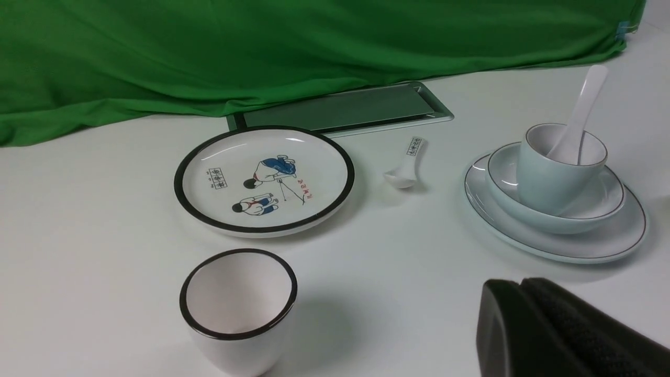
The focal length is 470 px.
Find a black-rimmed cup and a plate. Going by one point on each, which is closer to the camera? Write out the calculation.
Black-rimmed cup: pixel (237, 303), depth ≈ 36.1 cm
Plate: pixel (602, 249), depth ≈ 44.9 cm
Depths: 36.1 < 44.9
Closer: black-rimmed cup
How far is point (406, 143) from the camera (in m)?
0.60
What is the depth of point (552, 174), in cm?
43.8
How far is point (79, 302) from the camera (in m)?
0.40
